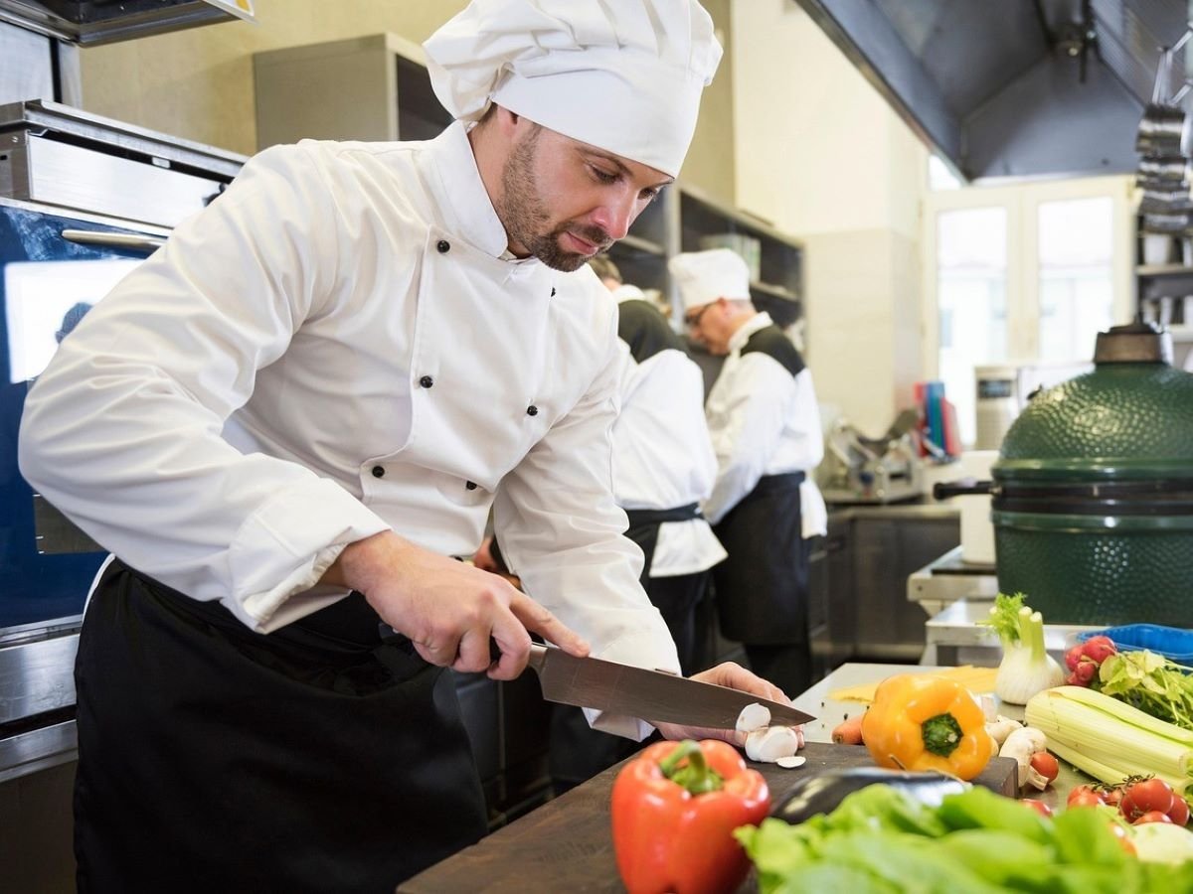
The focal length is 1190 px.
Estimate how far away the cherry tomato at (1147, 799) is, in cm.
112.7
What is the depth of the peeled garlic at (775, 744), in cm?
125.0
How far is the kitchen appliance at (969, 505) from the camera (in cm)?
306.4
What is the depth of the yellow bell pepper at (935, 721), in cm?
120.6
